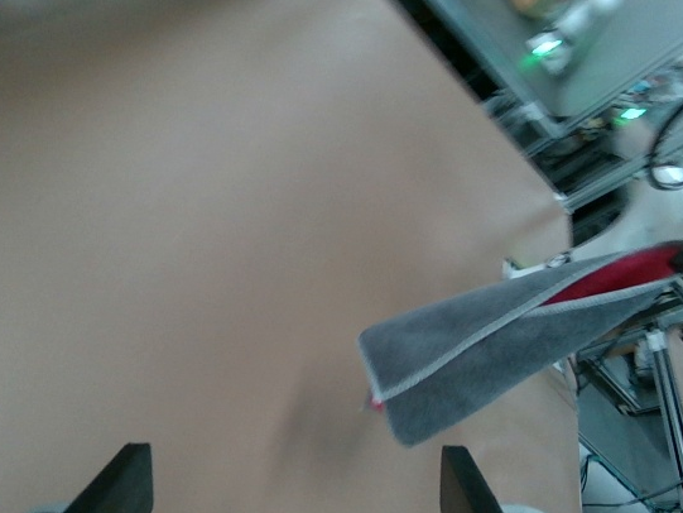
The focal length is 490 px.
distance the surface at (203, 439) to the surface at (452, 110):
119.3 cm
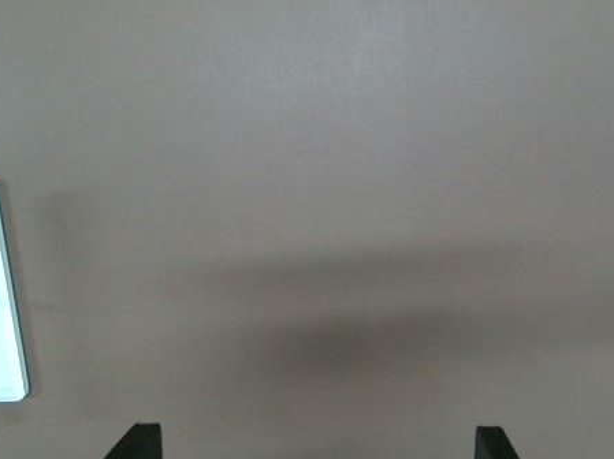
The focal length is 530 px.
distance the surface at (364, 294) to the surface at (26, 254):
35.0 cm
